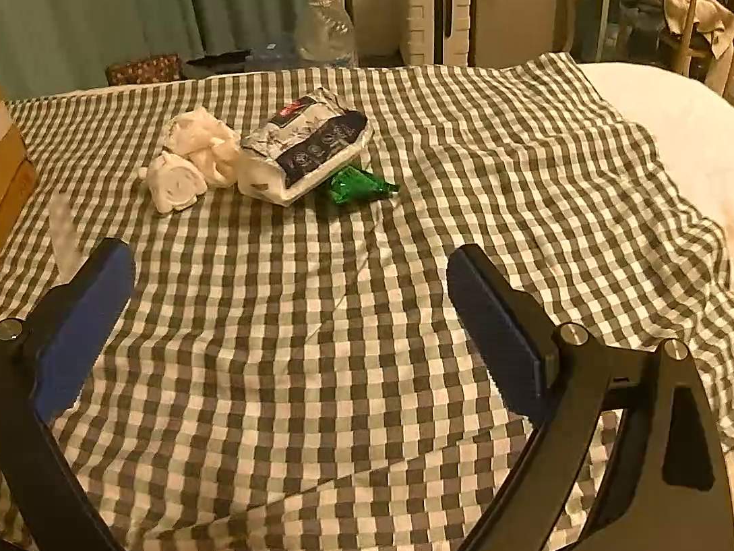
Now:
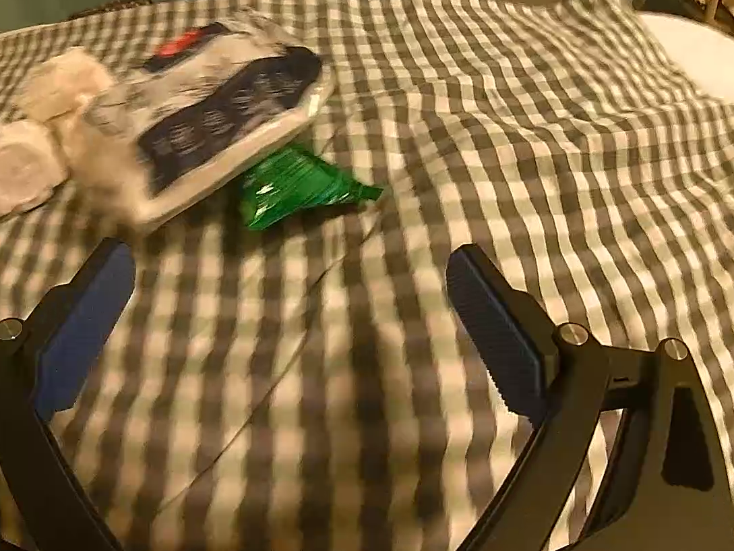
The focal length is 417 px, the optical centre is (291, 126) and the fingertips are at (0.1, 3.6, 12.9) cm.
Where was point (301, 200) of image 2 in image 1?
[359, 190]
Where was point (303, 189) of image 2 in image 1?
[359, 185]
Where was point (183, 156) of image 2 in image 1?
[302, 167]
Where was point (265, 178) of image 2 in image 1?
[341, 179]
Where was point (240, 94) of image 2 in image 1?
[327, 136]
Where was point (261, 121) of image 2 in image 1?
[338, 149]
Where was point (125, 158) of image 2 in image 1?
[271, 169]
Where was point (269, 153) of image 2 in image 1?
[342, 167]
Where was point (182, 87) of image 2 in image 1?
[295, 132]
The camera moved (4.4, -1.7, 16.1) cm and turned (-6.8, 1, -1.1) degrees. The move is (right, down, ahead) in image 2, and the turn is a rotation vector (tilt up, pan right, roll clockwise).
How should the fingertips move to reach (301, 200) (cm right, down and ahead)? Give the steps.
In image 1: (359, 190)
Lens distortion: small
Without the rotation = (359, 190) rotated by (6.8, -1, 1.1) degrees = (350, 141)
Shift in y = 141 - 200 = -59 px
Pixels from centre = 141 - 126 = 15 px
Depth = (focal length × move down - pixels from centre × move ahead) / shift = (417 × (-1.7) - 15 × 16.1) / (-59) = (-708.9 - 241.5) / (-59) = -950.4 / (-59) = 16.1 cm
Right of the camera = (x - centre x) × depth / focal length = (301 - 291) × 16.1 / 417 = 0.4 cm
Down from the camera = (y - centre y) × depth / focal length = (200 - 126) × 16.1 / 417 = 2.9 cm
Offset = (right, down, depth) - fingertips = (0.4, 2.9, 16.1) - (0.1, 3.6, 12.9) = (0.3, -0.7, 3.2) cm
Between the fingers? no
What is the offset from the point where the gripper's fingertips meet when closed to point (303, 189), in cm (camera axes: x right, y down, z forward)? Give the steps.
In image 1: (359, 185)
Lens distortion: small
Without the rotation = (359, 185) rotated by (6.8, -1, 1.1) degrees = (350, 136)
Shift in y = 136 - 189 = -53 px
Pixels from centre = 136 - 126 = 10 px
Depth = (focal length × move down - pixels from centre × move ahead) / shift = (417 × (-1.7) - 10 × 16.1) / (-53) = (-708.9 - 161) / (-53) = -869.9 / (-53) = 16.4 cm
Right of the camera = (x - centre x) × depth / focal length = (303 - 291) × 16.4 / 417 = 0.5 cm
Down from the camera = (y - centre y) × depth / focal length = (189 - 126) × 16.4 / 417 = 2.5 cm
Offset = (right, down, depth) - fingertips = (0.5, 2.5, 16.4) - (0.1, 3.6, 12.9) = (0.4, -1.1, 3.5) cm
Between the fingers? no
